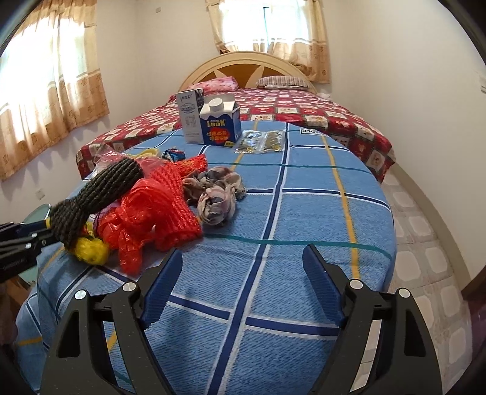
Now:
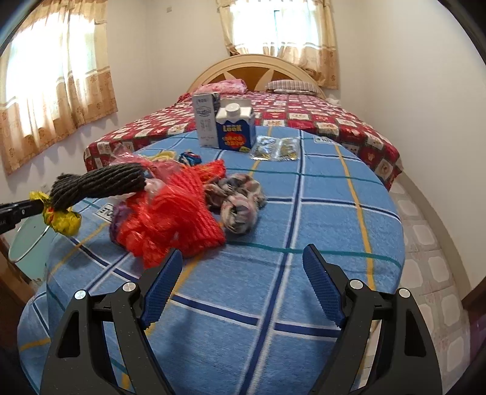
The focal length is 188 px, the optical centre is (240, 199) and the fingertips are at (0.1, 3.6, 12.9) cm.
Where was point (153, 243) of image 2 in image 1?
[128, 235]
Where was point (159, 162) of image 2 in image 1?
[142, 159]
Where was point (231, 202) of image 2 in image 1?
[207, 194]
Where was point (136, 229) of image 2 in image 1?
[112, 222]
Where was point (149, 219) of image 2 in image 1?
[124, 212]
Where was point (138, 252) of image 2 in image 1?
[114, 245]
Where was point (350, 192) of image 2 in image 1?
[336, 181]
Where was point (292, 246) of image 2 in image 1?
[270, 237]
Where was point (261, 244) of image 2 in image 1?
[238, 236]
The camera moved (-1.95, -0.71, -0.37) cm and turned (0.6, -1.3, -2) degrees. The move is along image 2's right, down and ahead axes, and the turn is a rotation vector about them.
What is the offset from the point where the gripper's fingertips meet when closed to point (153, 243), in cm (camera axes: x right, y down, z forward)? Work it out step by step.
Same point in image 1: (128, 235)
Lens distortion: too large to triangulate
Estimated depth ≈ 14.5 cm
Right of the camera ≈ -7.4 cm
Down from the camera ≈ 3.7 cm
Offset = (right, down, depth) − fingertips = (-7.4, 3.7, 14.5) − (0.1, 3.6, 12.9) = (-7.5, 0.1, 1.6) cm
Is that point where the fingertips would close? no
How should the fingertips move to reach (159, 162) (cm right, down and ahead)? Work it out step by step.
Same point in image 1: (142, 159)
Lens distortion: too large to triangulate
Estimated depth ≈ 26.5 cm
Right of the camera ≈ -12.3 cm
Down from the camera ≈ -5.6 cm
Offset = (right, down, depth) − fingertips = (-12.3, -5.6, 26.5) − (0.1, 3.6, 12.9) = (-12.4, -9.2, 13.6) cm
Is that point where the fingertips would close? no
